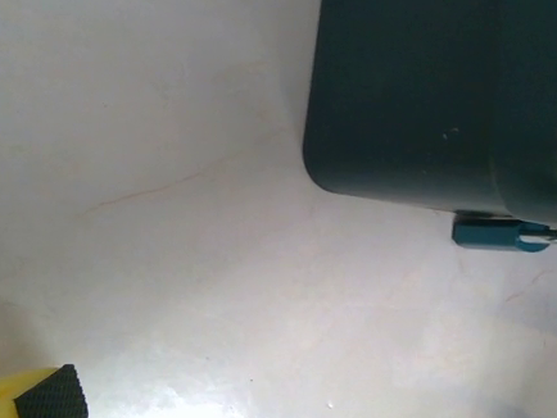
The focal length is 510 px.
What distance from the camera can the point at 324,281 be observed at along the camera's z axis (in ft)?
0.481

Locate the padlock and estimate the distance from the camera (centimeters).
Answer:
(448, 53), 9.8 centimeters

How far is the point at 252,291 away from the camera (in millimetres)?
133

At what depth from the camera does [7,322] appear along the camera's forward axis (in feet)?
0.333

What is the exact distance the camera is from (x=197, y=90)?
0.119m

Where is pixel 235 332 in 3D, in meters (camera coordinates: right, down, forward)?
(-0.011, 0.032, 0.131)

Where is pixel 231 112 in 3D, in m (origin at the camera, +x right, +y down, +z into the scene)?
(-0.011, -0.024, 0.125)

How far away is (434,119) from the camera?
0.328 ft

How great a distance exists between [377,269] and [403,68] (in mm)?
72

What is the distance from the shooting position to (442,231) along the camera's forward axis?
6.96 inches

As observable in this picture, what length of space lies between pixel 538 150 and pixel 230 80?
0.241ft

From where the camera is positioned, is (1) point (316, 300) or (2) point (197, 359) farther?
(1) point (316, 300)

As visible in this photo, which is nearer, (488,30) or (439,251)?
(488,30)

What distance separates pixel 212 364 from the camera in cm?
12.8

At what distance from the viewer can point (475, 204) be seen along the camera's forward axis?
0.332 ft

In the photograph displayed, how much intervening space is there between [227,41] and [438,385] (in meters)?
0.141

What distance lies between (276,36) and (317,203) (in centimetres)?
4.6

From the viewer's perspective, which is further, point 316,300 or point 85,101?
point 316,300
